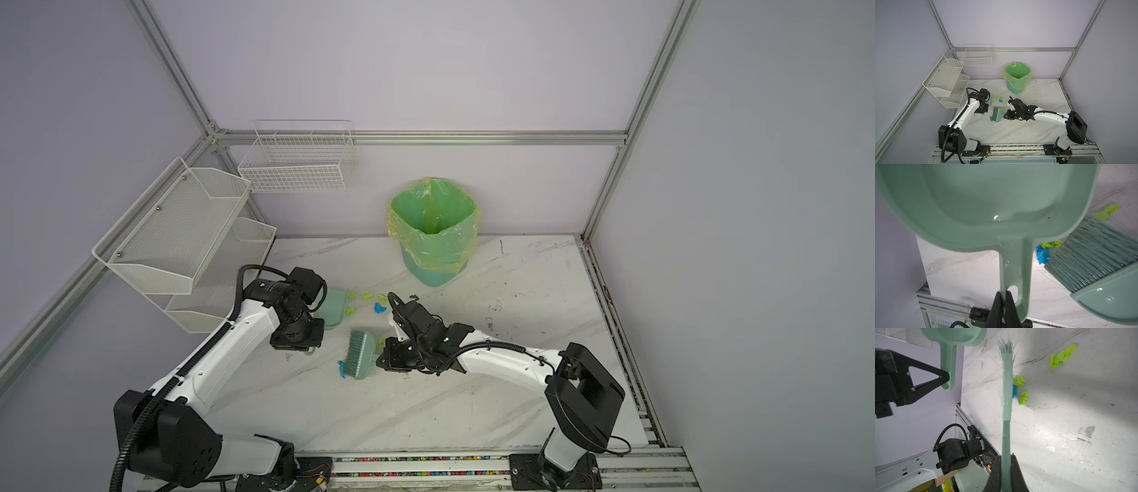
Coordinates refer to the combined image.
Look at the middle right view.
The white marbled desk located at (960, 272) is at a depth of 27 cm.
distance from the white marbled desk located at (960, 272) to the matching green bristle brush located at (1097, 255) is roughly 30 cm
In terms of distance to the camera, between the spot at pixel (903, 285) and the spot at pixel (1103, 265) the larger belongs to the spot at pixel (903, 285).
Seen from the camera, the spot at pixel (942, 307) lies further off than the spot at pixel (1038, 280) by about 11 cm.
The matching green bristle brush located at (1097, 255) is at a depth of 12 cm.
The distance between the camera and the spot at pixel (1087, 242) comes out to 12 cm.
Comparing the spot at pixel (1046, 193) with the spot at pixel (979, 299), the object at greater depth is the spot at pixel (979, 299).
